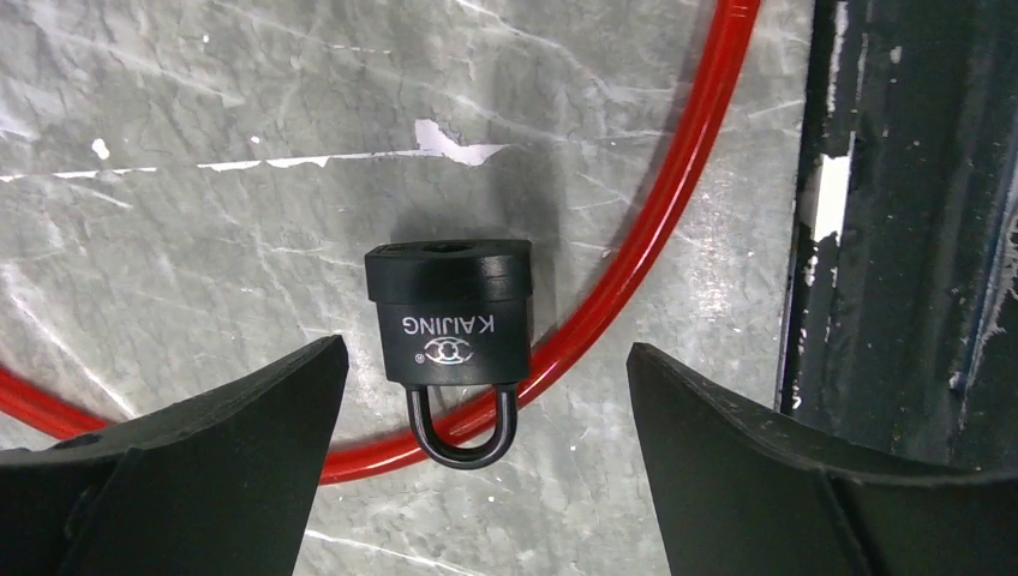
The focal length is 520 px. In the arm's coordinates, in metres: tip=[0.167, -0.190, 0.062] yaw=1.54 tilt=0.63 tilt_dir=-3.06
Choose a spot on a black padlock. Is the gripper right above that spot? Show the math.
Black padlock: pixel (450, 288)
Going straight down, the gripper lands at: (496, 322)
Gap right in the image ≈ -0.015 m
Gap up in the image ≈ 0.012 m
Image right, in the arm's axes = (cos(yaw), sin(yaw)) = (cos(1.54), sin(1.54)) = (0.031, 1.000)
Image up, in the arm's axes = (-sin(yaw), cos(yaw)) = (-1.000, 0.031)
Move = gap right × image right + gap up × image up = -0.015 × (0.031, 1.000) + 0.012 × (-1.000, 0.031) = (-0.012, -0.015) m
Target = tip + move = (0.167, -0.190) + (-0.012, -0.015) = (0.155, -0.205) m
Length of the move = √((-0.012)² + (-0.015)²) = 0.019 m
Lined up (within 0.02 m)? 0.019 < 0.02, so yes
